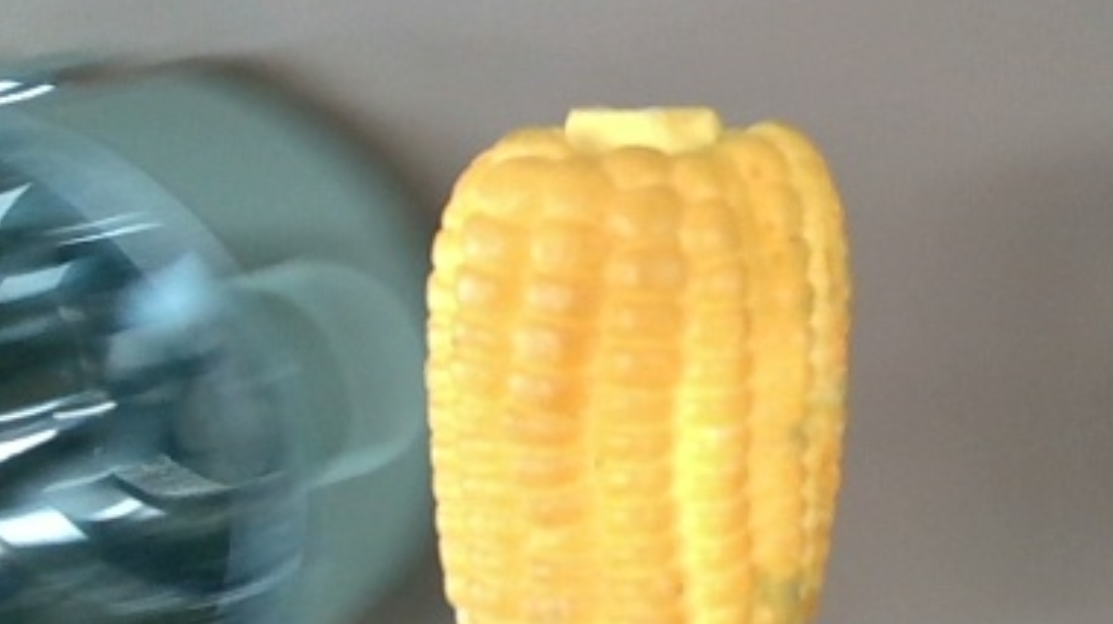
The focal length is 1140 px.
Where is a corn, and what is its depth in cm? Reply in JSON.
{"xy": [637, 372], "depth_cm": 11.6}
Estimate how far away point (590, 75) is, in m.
0.436
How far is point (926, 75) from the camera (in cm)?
41.4
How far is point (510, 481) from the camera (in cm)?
11.8
